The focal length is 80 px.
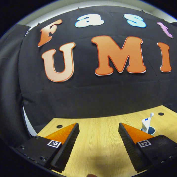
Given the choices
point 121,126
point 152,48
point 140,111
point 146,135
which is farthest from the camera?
point 140,111

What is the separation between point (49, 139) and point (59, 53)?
534 mm

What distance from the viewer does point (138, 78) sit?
1.391ft

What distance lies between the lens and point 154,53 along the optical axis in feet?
1.143

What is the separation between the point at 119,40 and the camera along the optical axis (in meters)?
0.374

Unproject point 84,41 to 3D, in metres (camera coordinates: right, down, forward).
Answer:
(-0.040, -0.338, 0.414)

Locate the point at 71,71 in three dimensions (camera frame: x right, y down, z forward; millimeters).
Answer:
(-108, -117, 472)

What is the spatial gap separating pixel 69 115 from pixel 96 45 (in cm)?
60.5

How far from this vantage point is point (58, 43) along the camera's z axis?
1.443ft

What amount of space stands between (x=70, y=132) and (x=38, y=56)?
651 mm

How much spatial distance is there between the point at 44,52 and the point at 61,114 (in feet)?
1.894

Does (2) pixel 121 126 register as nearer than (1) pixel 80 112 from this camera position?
Yes

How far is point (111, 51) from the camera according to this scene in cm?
40.0

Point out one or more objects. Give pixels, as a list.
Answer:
- cup (150, 130)

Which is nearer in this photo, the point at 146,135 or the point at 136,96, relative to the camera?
the point at 146,135

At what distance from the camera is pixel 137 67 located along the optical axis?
398 mm

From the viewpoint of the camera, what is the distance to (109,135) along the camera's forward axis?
16.26 inches

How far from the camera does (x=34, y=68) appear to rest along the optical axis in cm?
51.5
